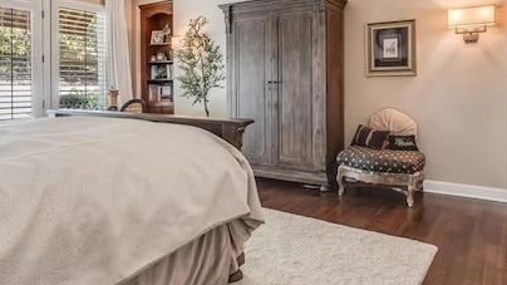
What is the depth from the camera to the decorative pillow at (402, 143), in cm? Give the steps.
Opposite edges: (387, 146), (418, 147)
Physical size parallel to the image plane ≈ 32.2 cm
Size in pixels = sqrt((418 - 387)^2 + (147 - 146)^2) = 31 px
Focal length ≈ 370 px
Distance = focal length * physical size / size in pixels = 370 * 32.2 / 31 = 384.3 cm
